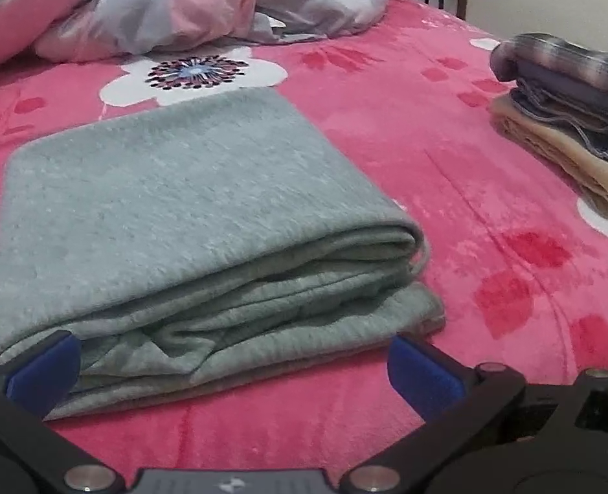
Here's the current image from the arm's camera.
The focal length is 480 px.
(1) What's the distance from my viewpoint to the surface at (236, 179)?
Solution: 11.2 in.
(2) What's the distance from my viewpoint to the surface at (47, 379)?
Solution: 4.0 in.
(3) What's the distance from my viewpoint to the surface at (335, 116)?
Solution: 19.5 in.
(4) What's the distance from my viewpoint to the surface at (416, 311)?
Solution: 9.5 in.
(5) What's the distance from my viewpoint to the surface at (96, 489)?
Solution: 2.1 in.
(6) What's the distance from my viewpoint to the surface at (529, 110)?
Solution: 17.3 in.
